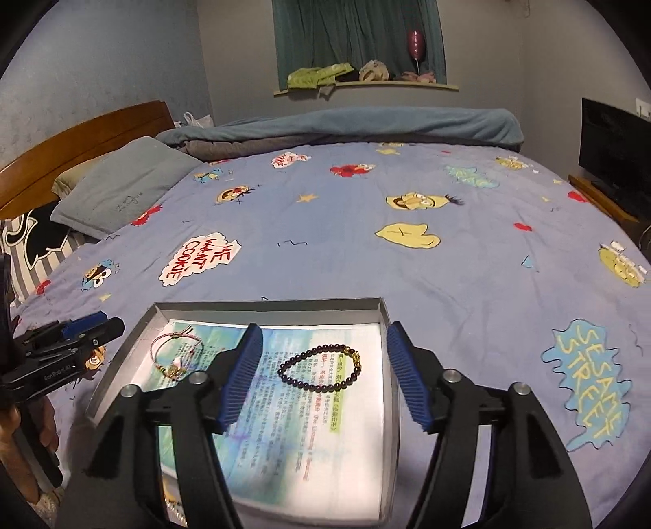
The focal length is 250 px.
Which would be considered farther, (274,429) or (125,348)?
(125,348)

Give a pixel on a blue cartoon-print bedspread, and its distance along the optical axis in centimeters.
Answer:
(447,264), 30.0 centimeters

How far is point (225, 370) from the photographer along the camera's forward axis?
8.0 centimetres

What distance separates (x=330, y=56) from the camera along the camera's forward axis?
1.94 metres

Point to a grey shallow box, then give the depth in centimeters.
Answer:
(268,304), 25.4 centimeters

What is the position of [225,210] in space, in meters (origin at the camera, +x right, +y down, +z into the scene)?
(-0.240, -0.141, 0.576)

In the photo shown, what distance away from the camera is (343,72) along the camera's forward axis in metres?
1.62

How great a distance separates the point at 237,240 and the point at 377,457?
0.41m

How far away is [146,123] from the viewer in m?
1.12

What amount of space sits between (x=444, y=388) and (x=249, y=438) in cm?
17.3

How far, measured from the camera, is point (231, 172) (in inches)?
33.02

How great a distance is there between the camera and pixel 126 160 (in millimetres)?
780

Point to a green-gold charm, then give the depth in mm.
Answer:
(175, 371), 227 mm

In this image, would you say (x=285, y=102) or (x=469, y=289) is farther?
(x=285, y=102)

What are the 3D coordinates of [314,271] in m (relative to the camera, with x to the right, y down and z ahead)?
(-0.011, 0.005, 0.337)

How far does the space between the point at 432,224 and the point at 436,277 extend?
13.5 cm

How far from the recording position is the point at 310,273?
0.33 m

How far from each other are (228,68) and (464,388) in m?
2.63

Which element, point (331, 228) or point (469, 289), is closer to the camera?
point (469, 289)

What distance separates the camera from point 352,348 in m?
0.23
